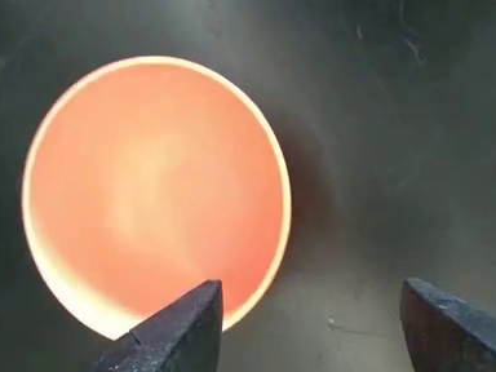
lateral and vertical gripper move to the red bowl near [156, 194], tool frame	left 96 millimeters, down 21 millimeters
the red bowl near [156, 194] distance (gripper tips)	205 millimeters
